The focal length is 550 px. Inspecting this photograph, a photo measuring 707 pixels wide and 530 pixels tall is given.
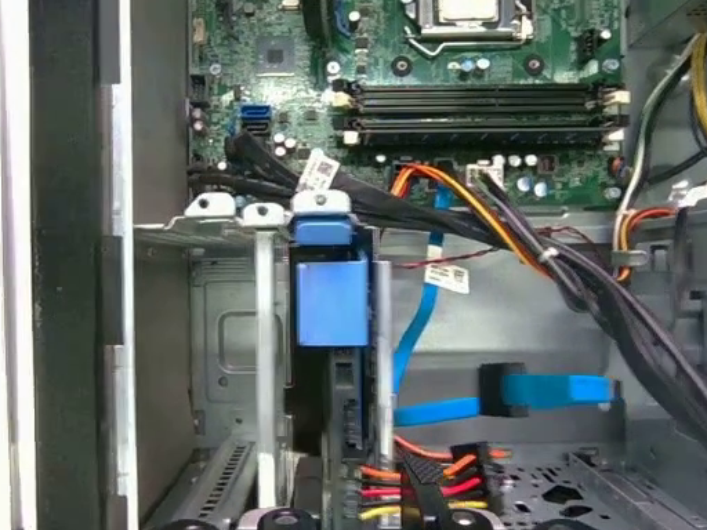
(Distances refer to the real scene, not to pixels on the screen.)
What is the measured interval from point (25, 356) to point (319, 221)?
0.252 metres

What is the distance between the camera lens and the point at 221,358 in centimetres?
31.8

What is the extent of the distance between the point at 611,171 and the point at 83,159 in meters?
0.275

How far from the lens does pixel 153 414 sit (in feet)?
0.765

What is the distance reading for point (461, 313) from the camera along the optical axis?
33.0cm

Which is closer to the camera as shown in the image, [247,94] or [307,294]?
[307,294]

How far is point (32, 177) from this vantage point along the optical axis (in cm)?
15.0

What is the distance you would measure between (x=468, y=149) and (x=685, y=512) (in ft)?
0.683

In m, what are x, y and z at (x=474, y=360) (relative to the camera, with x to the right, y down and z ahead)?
(0.072, 0.058, 0.330)

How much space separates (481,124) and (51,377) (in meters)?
0.243

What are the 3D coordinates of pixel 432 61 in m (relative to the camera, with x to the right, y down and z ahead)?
(0.045, -0.116, 0.314)

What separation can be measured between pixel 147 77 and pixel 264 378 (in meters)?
0.152

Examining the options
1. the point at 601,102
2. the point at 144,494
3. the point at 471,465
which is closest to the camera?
the point at 471,465

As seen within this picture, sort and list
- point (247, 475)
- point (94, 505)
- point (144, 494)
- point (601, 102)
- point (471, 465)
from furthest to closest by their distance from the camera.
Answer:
1. point (601, 102)
2. point (247, 475)
3. point (144, 494)
4. point (471, 465)
5. point (94, 505)

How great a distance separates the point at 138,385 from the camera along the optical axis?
0.215 metres

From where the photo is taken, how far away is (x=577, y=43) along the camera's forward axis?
0.317 meters

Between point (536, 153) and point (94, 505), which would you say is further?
point (536, 153)

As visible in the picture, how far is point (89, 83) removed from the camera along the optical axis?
0.495ft

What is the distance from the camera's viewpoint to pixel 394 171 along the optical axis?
0.941ft

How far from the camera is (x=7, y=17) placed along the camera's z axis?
32.3 centimetres

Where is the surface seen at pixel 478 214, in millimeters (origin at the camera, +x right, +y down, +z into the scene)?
(59, -24, 263)

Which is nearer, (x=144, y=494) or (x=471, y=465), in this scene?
(x=471, y=465)

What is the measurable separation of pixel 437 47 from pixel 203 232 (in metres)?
0.194
